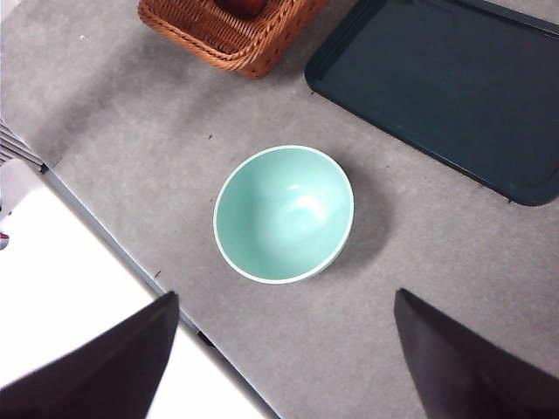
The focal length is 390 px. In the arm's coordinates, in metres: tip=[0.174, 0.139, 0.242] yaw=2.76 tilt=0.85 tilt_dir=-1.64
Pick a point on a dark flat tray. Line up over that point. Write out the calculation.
Dark flat tray: at (445, 87)
Where the gripper would land: (376, 355)
Error right in the image ~ 0.087 m
Error up in the image ~ 0.233 m
Image right, in the arm's axes = (cos(yaw), sin(yaw)) = (cos(2.76), sin(2.76)) = (-0.928, 0.372)
Image up, in the arm's axes = (-sin(yaw), cos(yaw)) = (-0.372, -0.928)
Move = error right * image right + error up * image up = 0.087 * (-0.928, 0.372) + 0.233 * (-0.372, -0.928) = (-0.167, -0.184) m
Target = tip + move = (0.174, 0.139) + (-0.167, -0.184) = (0.007, -0.045) m
Distance to move = sqrt((-0.167)**2 + (-0.184)**2) = 0.248 m
Already lined up (within 0.02 m)? 0.248 >= 0.02, so no
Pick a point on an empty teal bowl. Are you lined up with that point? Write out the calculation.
Empty teal bowl: at (284, 214)
Where the gripper would land: (376, 355)
Error right in the image ~ -0.075 m
Error up in the image ~ 0.128 m
Image right, in the arm's axes = (cos(yaw), sin(yaw)) = (cos(2.76), sin(2.76)) = (-0.928, 0.372)
Image up, in the arm's axes = (-sin(yaw), cos(yaw)) = (-0.372, -0.928)
Move = error right * image right + error up * image up = -0.075 * (-0.928, 0.372) + 0.128 * (-0.372, -0.928) = (0.022, -0.147) m
Target = tip + move = (0.174, 0.139) + (0.022, -0.147) = (0.196, -0.008) m
Distance to move = sqrt(0.022**2 + (-0.147)**2) = 0.149 m
Lined up (within 0.02 m)? 0.149 >= 0.02, so no
